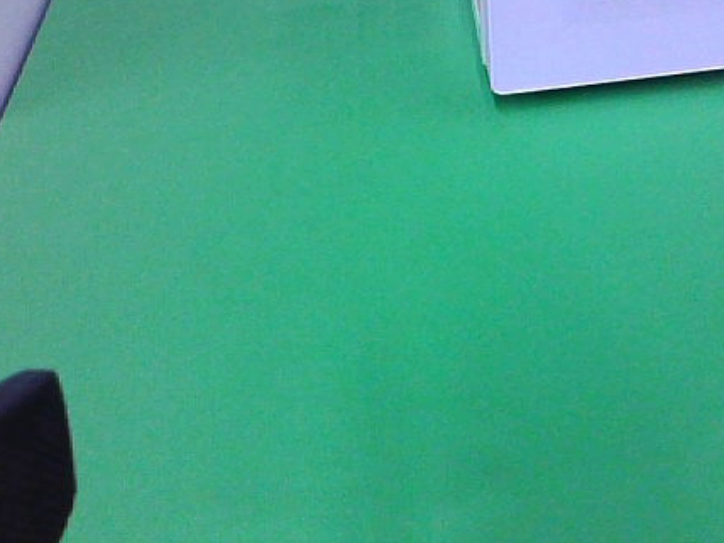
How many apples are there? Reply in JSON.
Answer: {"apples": 0}
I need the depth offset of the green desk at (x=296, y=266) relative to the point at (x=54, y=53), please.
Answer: -0.172 metres
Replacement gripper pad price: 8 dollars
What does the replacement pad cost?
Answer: 8 dollars
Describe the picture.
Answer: A plain green surface fills most of the view, with part of a flat pale lavender object at the top right and a dark shape at the lower left edge.
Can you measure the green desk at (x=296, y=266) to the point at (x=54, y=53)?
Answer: 0.306 metres
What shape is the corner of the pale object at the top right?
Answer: Slightly rounded, roughly right-angled
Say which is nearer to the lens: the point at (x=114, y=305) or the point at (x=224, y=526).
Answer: The point at (x=224, y=526)
